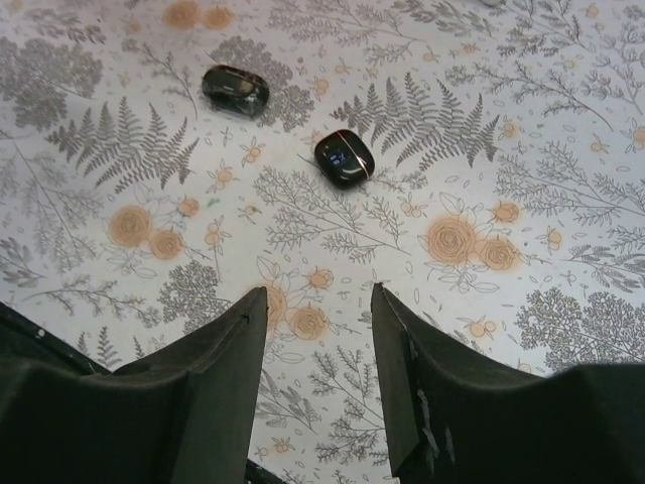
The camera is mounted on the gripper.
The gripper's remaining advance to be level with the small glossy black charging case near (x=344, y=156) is 7.8 inches.
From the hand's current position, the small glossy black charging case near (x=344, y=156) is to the right.
